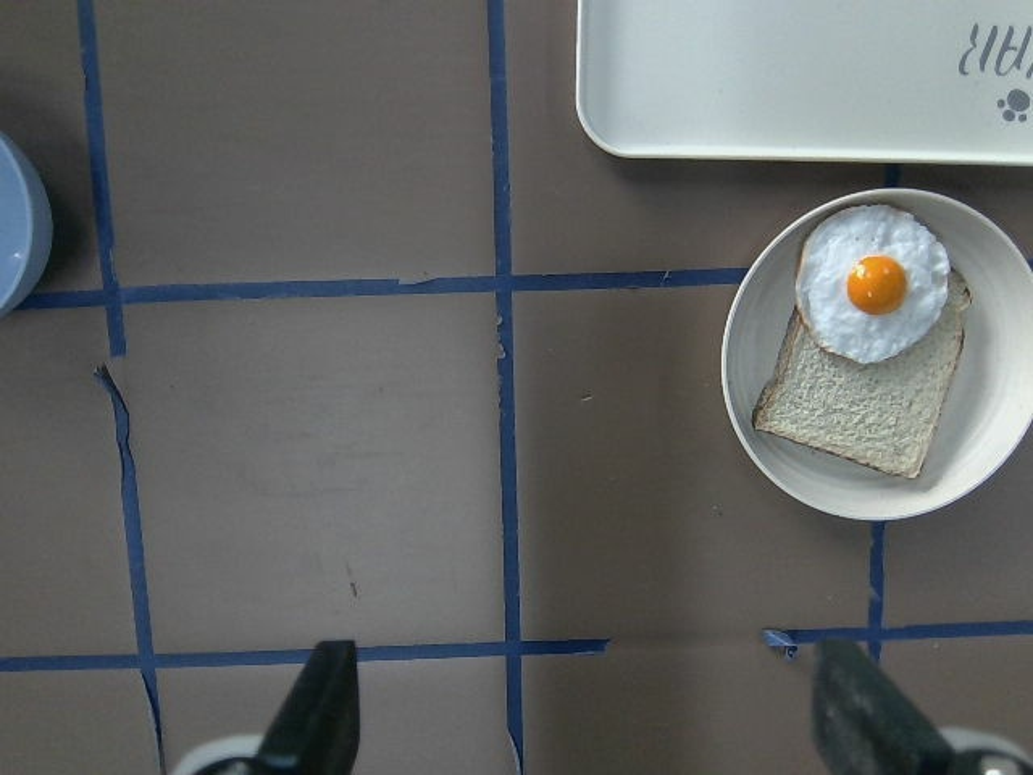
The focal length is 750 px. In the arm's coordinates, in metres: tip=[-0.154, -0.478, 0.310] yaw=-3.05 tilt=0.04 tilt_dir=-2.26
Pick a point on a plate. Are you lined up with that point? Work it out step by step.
Plate: pixel (746, 323)
Going straight down, the gripper lands at: (531, 438)
Offset right in the image ≈ 0.133 m
Offset up in the image ≈ 0.069 m
Image right, in the arm's axes = (cos(yaw), sin(yaw)) = (cos(-3.05), sin(-3.05)) = (-0.996, -0.091)
Image up, in the arm's axes = (-sin(yaw), cos(yaw)) = (0.091, -0.996)
Move = offset right × image right + offset up × image up = 0.133 × (-0.996, -0.091) + 0.069 × (0.091, -0.996) = (-0.126, -0.081) m
Goal = tip + move = (-0.154, -0.478) + (-0.126, -0.081) = (-0.280, -0.559) m
Length of the move = √((-0.126)² + (-0.081)²) = 0.150 m
Lined up (within 0.02 m)? 0.150 ≥ 0.02, so no
